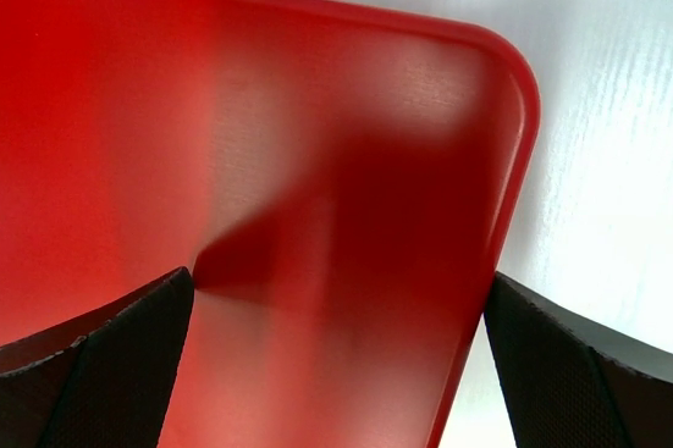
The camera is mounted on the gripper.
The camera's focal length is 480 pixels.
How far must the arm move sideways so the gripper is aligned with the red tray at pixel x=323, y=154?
Left 0.3 cm
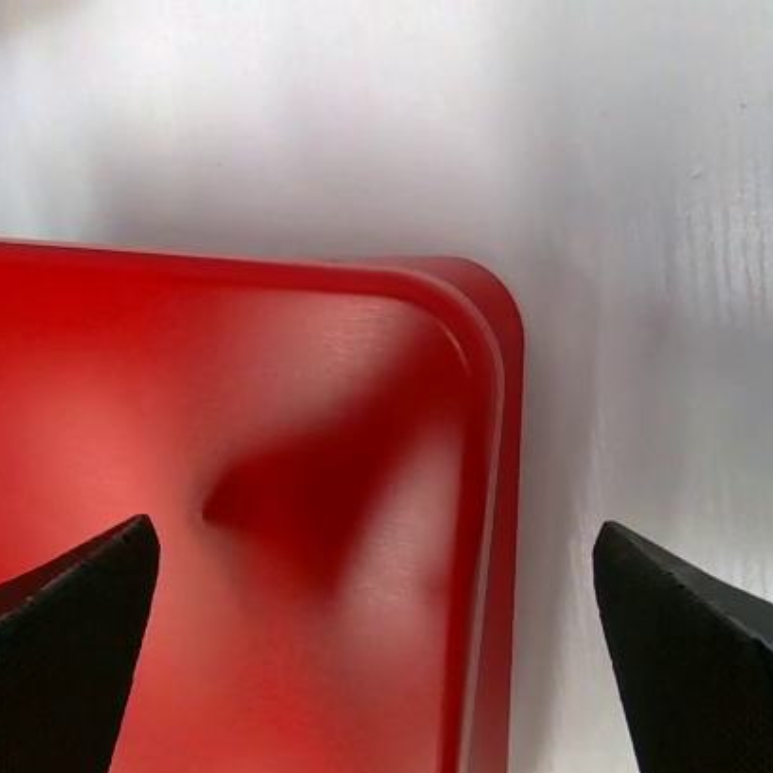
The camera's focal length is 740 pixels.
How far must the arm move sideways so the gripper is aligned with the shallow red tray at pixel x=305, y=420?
Left 1.2 cm
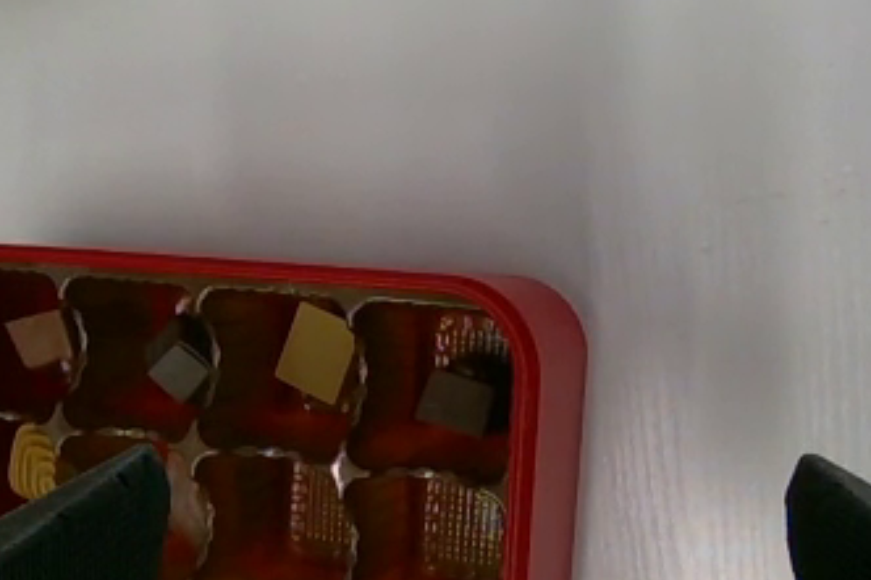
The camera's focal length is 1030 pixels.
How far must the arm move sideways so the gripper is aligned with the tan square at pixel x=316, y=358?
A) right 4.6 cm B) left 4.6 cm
B)
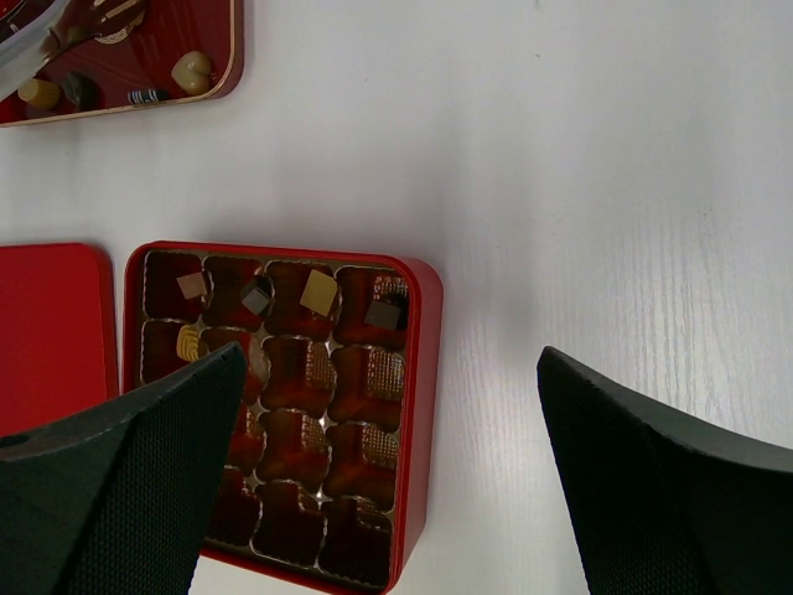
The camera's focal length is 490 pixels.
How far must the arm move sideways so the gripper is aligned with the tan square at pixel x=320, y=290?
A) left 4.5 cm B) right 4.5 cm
A)
